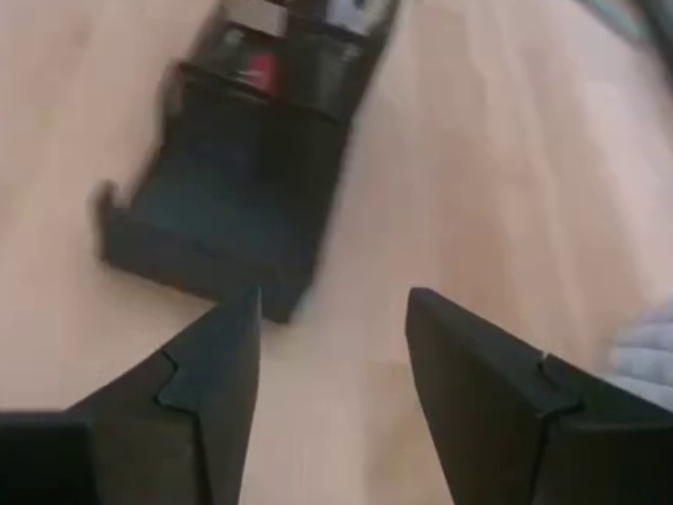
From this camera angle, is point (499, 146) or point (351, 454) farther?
point (499, 146)

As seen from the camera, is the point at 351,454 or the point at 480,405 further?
the point at 351,454

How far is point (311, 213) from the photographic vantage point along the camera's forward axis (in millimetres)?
294

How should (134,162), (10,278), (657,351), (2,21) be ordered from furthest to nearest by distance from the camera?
(2,21) → (134,162) → (657,351) → (10,278)

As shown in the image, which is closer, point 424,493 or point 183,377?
point 183,377

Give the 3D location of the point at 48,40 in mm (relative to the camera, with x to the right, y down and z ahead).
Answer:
(-185, -136, 307)

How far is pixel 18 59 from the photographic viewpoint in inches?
11.55

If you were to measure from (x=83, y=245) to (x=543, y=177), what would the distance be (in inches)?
11.89

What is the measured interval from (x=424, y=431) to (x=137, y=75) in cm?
26.9

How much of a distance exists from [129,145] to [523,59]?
32.8cm

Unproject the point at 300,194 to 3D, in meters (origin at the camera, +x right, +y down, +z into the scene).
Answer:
(-0.021, -0.034, 0.298)

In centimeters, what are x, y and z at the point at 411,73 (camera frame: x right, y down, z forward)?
(5.6, -13.4, 38.8)

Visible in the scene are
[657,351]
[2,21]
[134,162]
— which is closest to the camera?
[657,351]

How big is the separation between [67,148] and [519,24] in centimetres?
39.2

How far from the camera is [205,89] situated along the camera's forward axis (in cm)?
29.4

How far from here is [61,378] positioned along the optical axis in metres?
0.217

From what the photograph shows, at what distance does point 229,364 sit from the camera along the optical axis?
0.240 ft

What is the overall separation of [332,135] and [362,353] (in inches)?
4.99

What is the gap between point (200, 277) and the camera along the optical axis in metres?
0.246

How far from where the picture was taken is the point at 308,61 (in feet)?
0.926

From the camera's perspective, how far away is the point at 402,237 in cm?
30.9

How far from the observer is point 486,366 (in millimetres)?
73

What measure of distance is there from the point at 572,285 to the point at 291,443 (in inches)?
7.91
